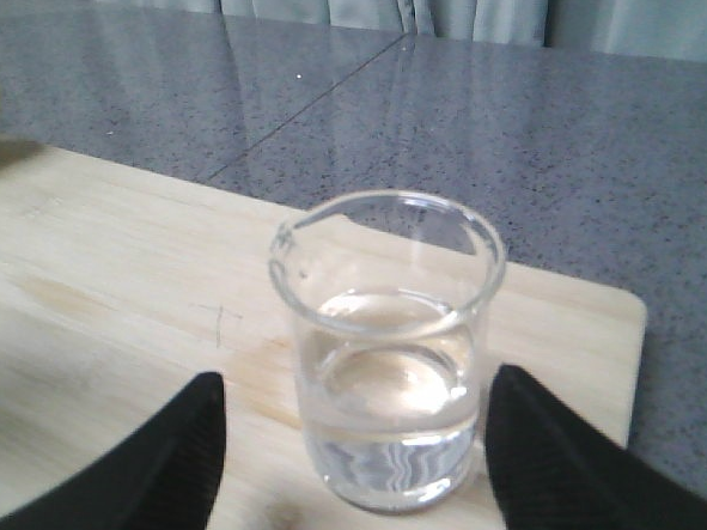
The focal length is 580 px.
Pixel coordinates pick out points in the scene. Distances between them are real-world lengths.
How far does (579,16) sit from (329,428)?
46.0 cm

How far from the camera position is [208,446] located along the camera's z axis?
9.9cm

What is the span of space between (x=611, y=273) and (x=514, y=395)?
0.15 m

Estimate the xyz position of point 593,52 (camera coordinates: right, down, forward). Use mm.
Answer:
(191, -170, 462)

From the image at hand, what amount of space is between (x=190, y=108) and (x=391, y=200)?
278 mm

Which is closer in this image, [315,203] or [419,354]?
[419,354]

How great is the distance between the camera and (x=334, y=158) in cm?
32.7

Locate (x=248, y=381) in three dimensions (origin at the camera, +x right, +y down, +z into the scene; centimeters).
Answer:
(-3.0, 3.3, 17.0)

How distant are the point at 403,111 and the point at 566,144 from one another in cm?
10.5

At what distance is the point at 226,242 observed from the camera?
0.23m

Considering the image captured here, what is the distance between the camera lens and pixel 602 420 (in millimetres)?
154

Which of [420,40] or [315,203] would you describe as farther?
[420,40]

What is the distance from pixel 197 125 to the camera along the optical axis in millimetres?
372

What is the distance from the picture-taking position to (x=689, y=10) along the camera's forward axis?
42.5cm

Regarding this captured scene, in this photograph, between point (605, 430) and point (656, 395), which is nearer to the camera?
point (605, 430)

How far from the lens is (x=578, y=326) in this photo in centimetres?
18.3

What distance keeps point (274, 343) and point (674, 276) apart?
6.25 inches

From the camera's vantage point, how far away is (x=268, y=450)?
151mm

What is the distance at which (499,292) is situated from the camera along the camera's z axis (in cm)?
19.8

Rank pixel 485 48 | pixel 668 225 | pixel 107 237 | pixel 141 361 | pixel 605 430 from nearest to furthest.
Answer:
pixel 605 430 → pixel 141 361 → pixel 107 237 → pixel 668 225 → pixel 485 48

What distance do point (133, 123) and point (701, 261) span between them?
1.068 feet

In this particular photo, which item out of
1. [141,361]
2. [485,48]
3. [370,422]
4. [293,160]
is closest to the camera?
[370,422]

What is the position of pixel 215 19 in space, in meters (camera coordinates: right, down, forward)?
(-0.137, -0.245, 0.585)
